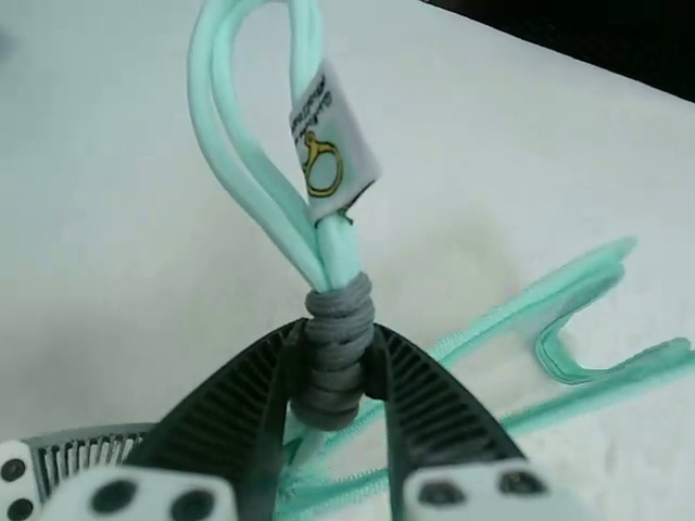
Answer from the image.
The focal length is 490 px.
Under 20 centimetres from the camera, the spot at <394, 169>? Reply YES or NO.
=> NO
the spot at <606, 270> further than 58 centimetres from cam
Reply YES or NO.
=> NO
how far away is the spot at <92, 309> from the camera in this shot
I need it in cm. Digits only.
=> 31
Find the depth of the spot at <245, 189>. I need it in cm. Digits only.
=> 12
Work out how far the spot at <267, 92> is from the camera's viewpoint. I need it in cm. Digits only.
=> 38
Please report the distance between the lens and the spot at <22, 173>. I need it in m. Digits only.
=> 0.36
